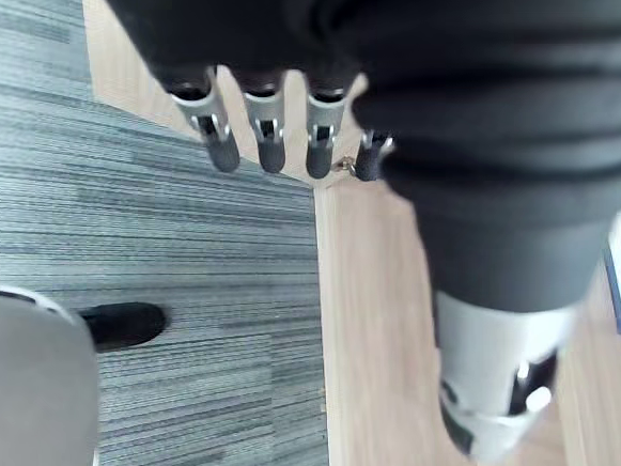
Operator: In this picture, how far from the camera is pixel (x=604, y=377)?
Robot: approximately 33.0 cm
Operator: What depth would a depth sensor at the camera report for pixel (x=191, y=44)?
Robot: approximately 6.9 cm
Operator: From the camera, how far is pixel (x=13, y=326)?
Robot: approximately 20.0 cm
